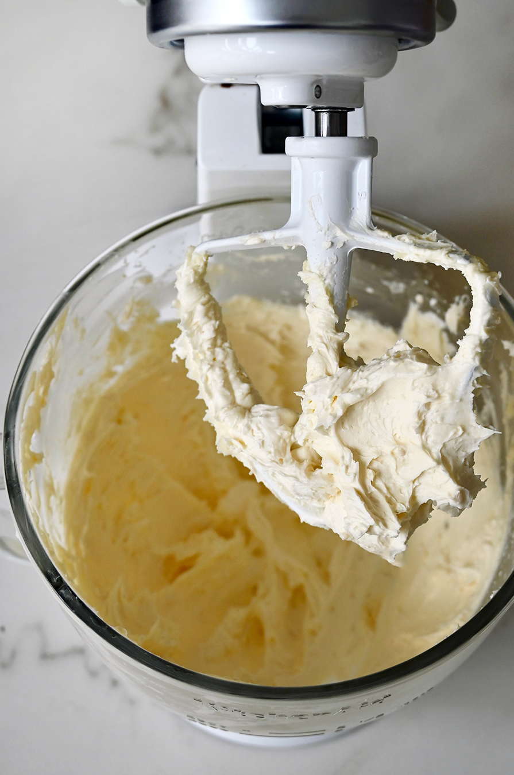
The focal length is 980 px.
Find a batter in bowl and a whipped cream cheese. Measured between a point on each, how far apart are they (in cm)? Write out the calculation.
Batter in bowl: at (243, 538), depth ≈ 50.5 cm
Whipped cream cheese: at (350, 410), depth ≈ 37.1 cm
Difference across the image ≈ 8.1 cm
Depth difference = 50.5 - 37.1 = 13.4 cm
Straight-line distance = √(difference across the image² + depth difference²) = √(8.1² + 13.4²) = 15.7 cm
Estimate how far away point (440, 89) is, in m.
0.572
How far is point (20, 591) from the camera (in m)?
0.507
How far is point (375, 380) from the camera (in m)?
0.364
